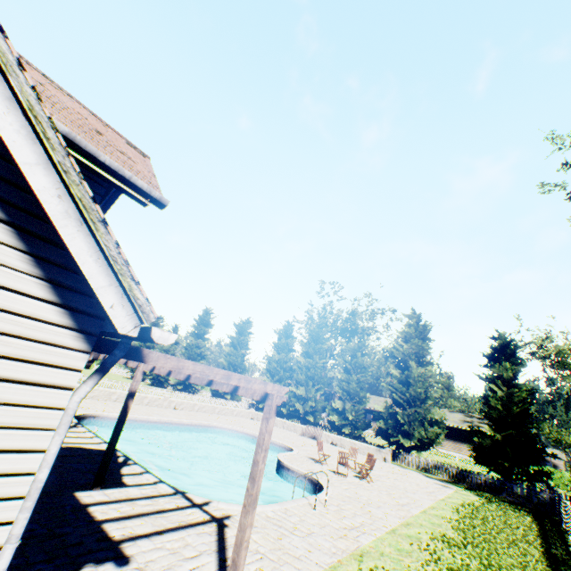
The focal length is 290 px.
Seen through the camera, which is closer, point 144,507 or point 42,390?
point 42,390

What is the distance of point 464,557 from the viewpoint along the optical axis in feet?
25.9

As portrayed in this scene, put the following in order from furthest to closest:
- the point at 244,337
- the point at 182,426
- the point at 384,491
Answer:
the point at 244,337 > the point at 182,426 > the point at 384,491

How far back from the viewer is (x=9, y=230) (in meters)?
2.32

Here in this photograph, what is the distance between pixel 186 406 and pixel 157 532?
2137 cm

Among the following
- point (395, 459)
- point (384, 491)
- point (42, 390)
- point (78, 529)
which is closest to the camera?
point (42, 390)

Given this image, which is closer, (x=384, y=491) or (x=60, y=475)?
(x=60, y=475)

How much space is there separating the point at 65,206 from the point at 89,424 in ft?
57.7

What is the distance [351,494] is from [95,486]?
9.19 m

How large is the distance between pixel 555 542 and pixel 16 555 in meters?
17.7

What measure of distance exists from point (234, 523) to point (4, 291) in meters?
7.34

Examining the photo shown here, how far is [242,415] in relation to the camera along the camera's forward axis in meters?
30.4

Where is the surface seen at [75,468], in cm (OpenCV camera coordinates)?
(-577, 504, 784)

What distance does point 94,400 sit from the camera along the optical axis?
1973 cm

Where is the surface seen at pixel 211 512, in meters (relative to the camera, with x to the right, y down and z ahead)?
(-1.86, 5.66, 7.12)

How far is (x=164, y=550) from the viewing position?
5.23 meters

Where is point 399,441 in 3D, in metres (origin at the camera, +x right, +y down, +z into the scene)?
(9.94, 13.61, 24.95)

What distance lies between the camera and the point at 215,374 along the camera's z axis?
160 inches

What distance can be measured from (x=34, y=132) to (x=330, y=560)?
8.65m

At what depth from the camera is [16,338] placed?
2.32m

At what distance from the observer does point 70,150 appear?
3611 millimetres

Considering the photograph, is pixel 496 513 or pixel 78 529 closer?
pixel 78 529

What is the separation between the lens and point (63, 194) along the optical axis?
2.28m
